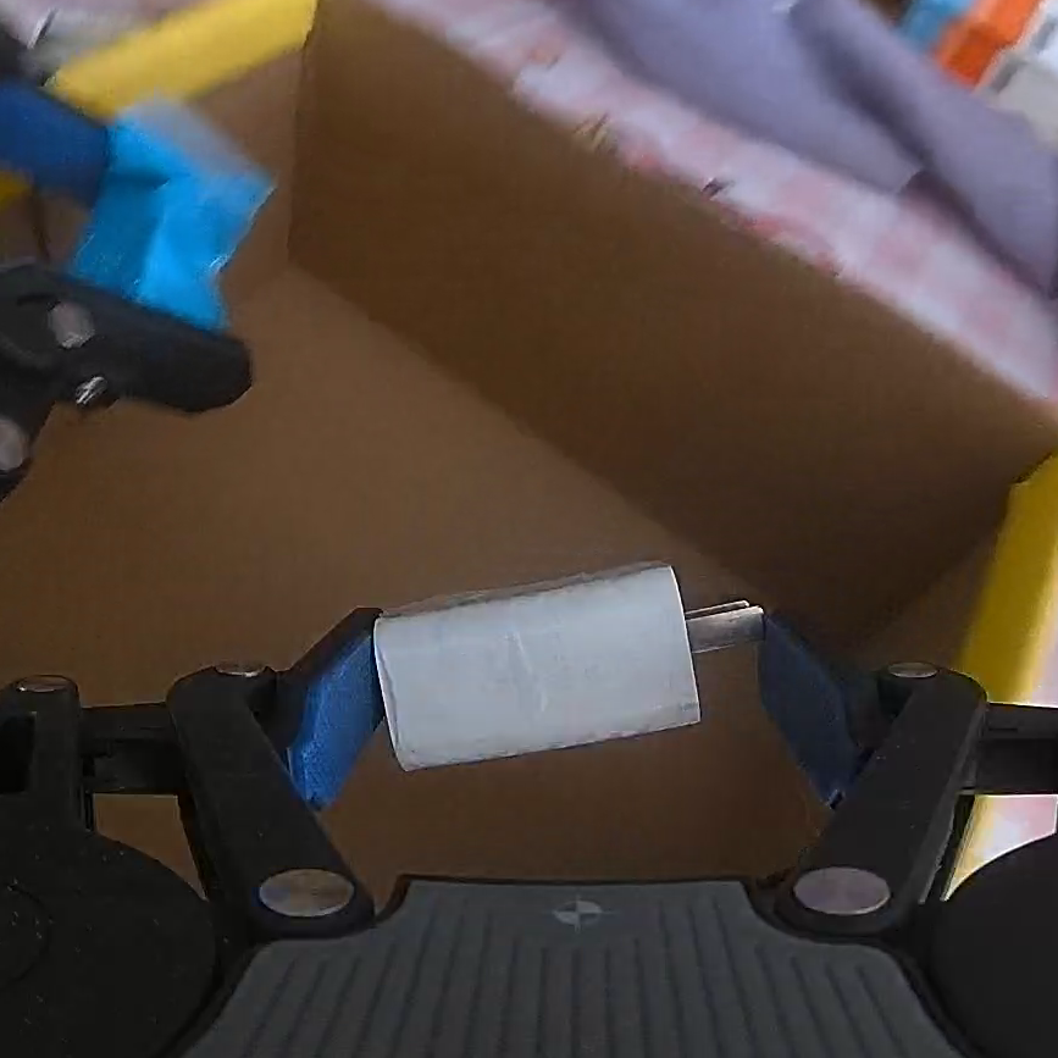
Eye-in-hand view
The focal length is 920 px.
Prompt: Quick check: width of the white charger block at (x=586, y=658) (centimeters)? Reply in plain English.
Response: From the image, the width of the white charger block at (x=586, y=658) is estimated at 2.4 centimeters.

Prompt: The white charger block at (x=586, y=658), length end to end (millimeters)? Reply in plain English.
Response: The longest measurement of the white charger block at (x=586, y=658) is around 44 millimeters.

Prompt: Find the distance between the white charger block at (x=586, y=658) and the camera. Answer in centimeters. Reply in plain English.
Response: The white charger block at (x=586, y=658) is at a depth of 12.7 centimeters.

